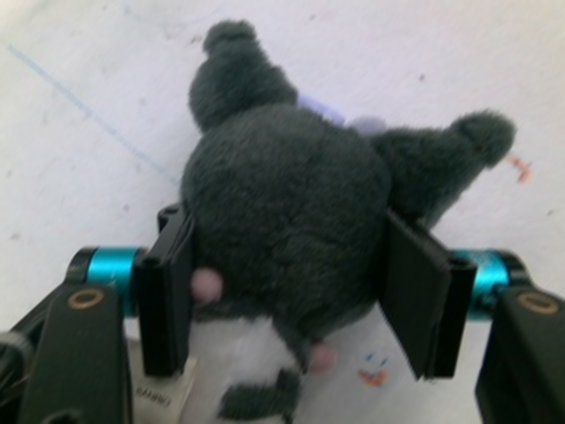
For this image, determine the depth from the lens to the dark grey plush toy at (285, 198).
roughly 8.1 cm
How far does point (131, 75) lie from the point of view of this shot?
roughly 17.6 cm
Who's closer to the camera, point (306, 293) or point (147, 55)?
point (306, 293)
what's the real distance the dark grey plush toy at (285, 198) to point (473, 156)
roughly 4.4 cm
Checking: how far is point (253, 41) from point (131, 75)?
roughly 10.0 cm
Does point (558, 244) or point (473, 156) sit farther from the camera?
point (558, 244)
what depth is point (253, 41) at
roughly 10.2 cm
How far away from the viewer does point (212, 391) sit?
roughly 7.3 cm
